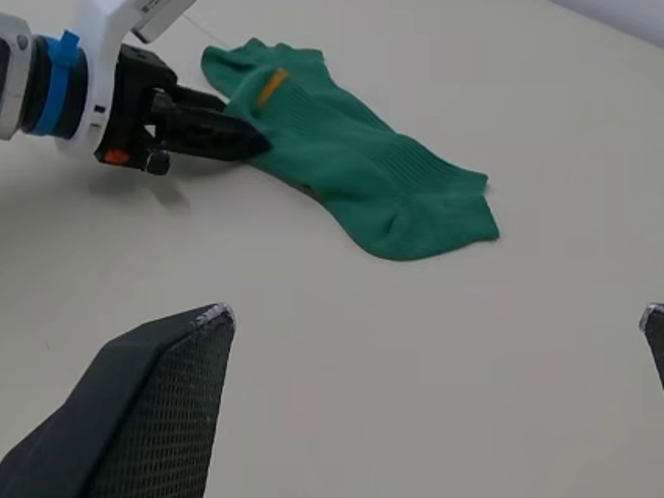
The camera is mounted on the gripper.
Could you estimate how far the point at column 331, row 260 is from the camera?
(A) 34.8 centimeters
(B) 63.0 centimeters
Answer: A
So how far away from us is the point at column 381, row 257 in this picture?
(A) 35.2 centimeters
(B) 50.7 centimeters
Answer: A
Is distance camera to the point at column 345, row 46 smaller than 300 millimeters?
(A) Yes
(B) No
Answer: B
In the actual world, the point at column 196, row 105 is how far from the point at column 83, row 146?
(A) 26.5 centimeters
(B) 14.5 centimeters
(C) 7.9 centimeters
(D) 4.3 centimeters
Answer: C
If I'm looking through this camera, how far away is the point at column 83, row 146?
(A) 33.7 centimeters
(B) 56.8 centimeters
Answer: A
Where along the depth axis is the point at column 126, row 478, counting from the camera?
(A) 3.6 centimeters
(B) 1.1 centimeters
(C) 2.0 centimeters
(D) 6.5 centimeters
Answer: D
